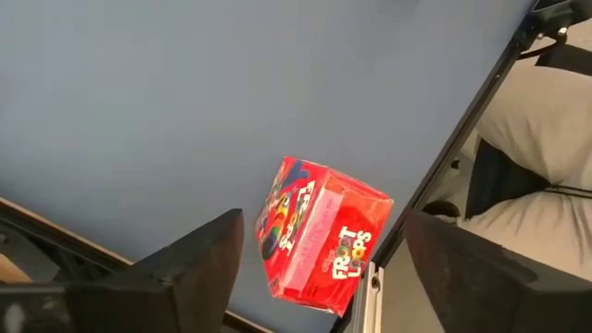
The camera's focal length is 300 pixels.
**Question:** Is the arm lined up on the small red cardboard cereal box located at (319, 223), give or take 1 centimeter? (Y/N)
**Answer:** N.

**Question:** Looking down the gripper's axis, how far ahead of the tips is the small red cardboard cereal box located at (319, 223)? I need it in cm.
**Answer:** Around 3.7 centimeters forward.

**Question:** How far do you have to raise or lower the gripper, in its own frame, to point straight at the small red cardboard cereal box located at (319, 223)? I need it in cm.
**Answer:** The gripper should go 2.2 centimeters down.

